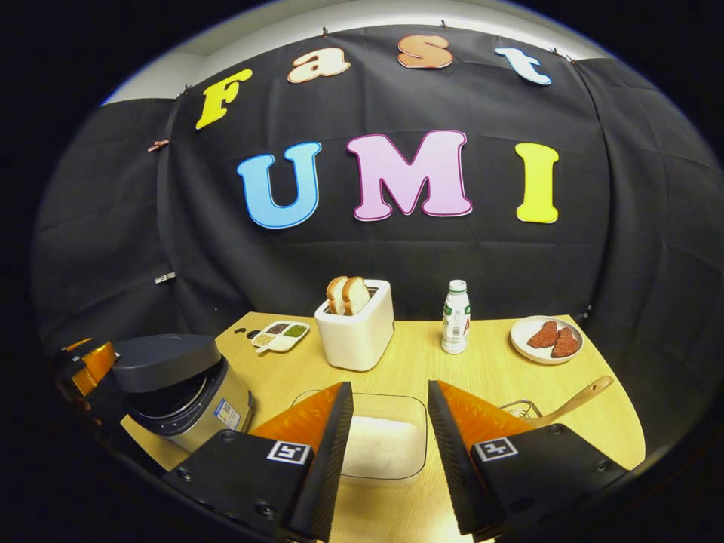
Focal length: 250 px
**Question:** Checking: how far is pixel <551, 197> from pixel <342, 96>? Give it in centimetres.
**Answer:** 81.0

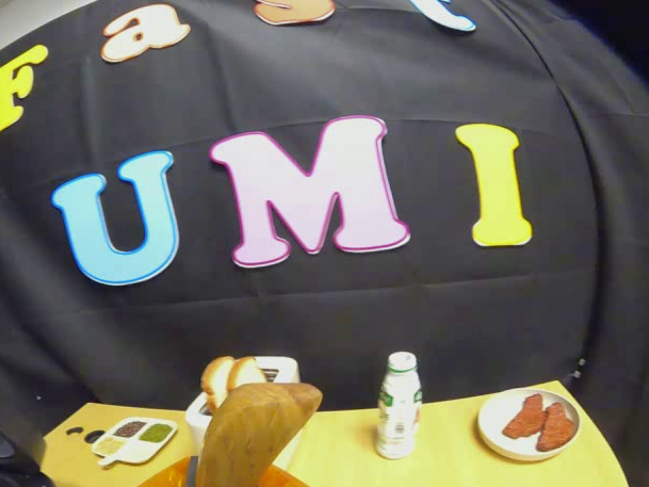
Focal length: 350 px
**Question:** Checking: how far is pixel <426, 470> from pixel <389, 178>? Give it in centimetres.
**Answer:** 61.6

